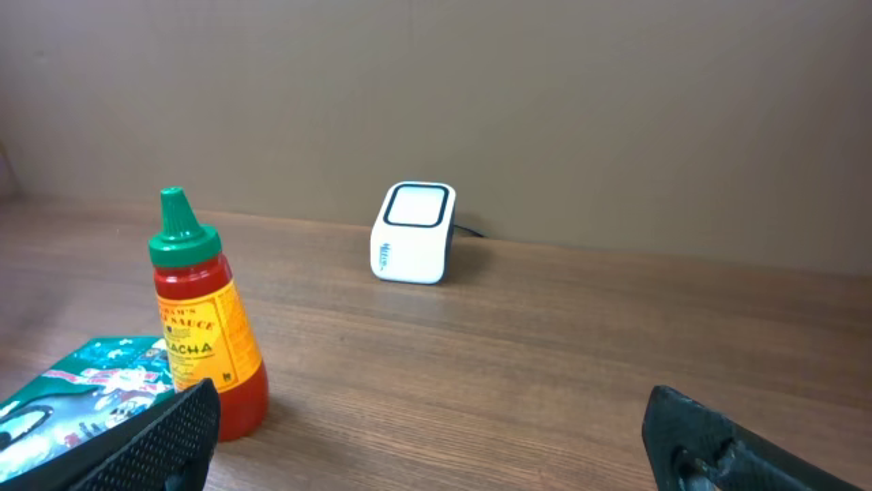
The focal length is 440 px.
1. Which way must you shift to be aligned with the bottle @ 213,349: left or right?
Confirmed: left.
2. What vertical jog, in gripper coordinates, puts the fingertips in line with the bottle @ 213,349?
The gripper should go 10.9 centimetres down.
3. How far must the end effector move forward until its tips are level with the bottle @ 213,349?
15.7 centimetres along the approach axis.
